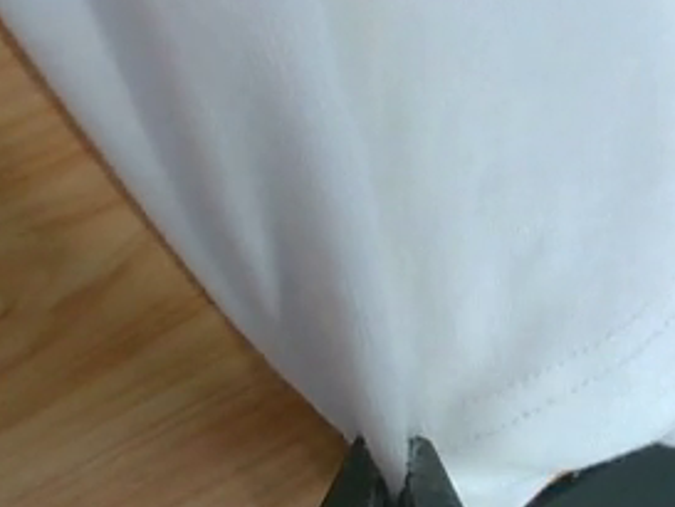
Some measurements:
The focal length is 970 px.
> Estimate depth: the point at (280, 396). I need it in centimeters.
14.0 centimeters from the camera.
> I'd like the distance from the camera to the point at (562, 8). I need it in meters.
Estimated at 0.127 meters.
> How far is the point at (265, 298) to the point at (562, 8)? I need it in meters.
My estimate is 0.054 meters.
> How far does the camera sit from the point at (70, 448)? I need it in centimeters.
Maybe 13.0 centimeters.
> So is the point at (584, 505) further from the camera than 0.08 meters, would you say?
yes
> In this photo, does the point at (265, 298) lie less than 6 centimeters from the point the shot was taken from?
no
